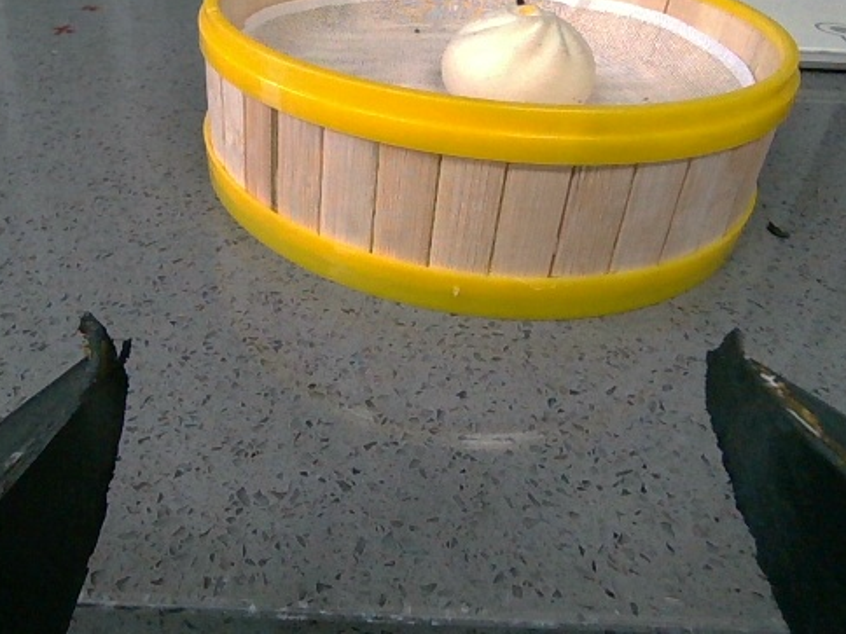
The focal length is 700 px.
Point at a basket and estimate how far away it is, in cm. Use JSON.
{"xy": [439, 201], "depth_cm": 19.3}
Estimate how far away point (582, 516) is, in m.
0.157
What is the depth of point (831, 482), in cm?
7.7
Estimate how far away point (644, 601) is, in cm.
14.1
